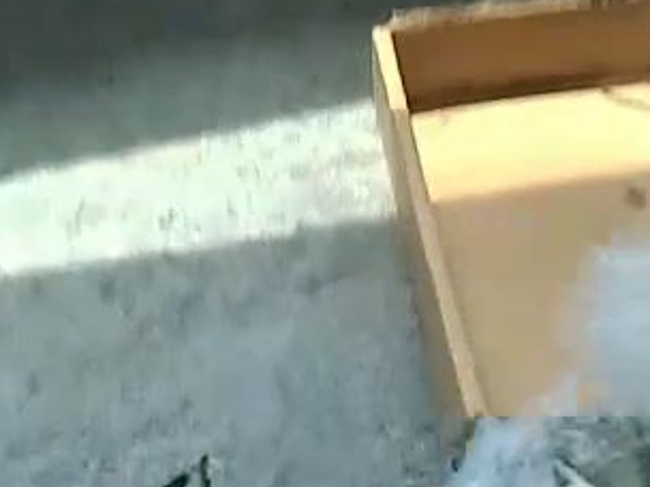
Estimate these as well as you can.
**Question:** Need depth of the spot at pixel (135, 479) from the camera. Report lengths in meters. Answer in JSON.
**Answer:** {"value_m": 0.296}

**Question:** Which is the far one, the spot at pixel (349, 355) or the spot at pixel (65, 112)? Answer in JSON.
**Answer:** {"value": "spot at pixel (65, 112)"}

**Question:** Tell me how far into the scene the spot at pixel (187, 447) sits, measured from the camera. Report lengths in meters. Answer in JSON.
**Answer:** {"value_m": 0.302}

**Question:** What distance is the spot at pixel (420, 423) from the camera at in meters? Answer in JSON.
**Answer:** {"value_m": 0.305}

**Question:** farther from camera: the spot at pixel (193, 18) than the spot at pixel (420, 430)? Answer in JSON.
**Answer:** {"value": true}

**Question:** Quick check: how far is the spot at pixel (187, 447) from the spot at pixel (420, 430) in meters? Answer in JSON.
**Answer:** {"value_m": 0.074}

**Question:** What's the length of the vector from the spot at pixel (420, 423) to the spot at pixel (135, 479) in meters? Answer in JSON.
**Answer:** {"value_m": 0.092}

